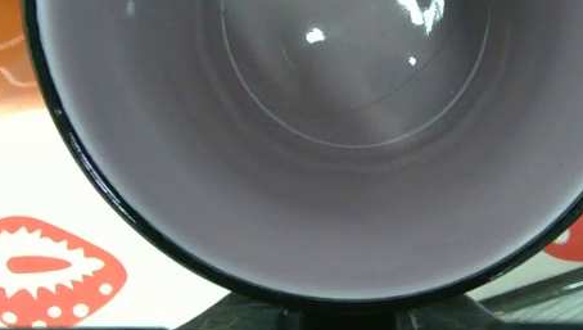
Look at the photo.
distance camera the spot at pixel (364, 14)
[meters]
approximately 0.155 meters
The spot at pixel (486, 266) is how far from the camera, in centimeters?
approximately 8.1 centimeters
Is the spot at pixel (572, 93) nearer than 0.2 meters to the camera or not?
yes
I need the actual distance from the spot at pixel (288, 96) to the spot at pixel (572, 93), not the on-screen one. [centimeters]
approximately 8.1 centimeters
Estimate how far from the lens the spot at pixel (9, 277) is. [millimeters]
approximately 214 millimeters
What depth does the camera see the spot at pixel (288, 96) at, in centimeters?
approximately 15.6 centimeters
